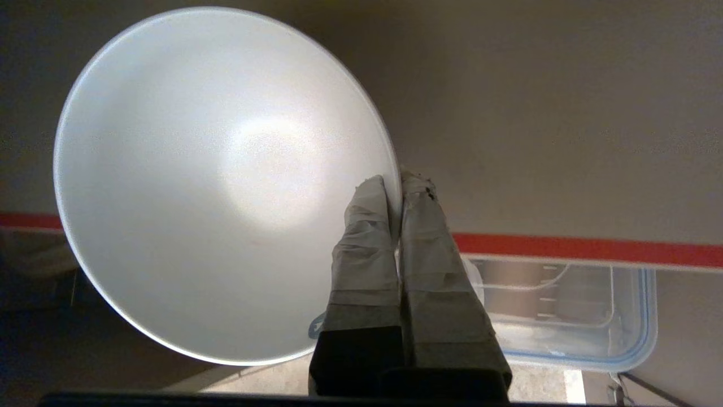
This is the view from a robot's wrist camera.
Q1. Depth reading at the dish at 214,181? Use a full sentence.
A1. Seen from the camera, the dish at 214,181 lies at a depth of 0.163 m.

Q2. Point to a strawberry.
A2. I'd need a view that shows the strawberry, and this one doesn't.

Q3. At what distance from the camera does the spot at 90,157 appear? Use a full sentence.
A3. The picture puts the spot at 90,157 at a depth of 0.129 m.

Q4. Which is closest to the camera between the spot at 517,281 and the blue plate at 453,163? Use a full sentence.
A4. I'd need a view that shows the blue plate, and this one doesn't.

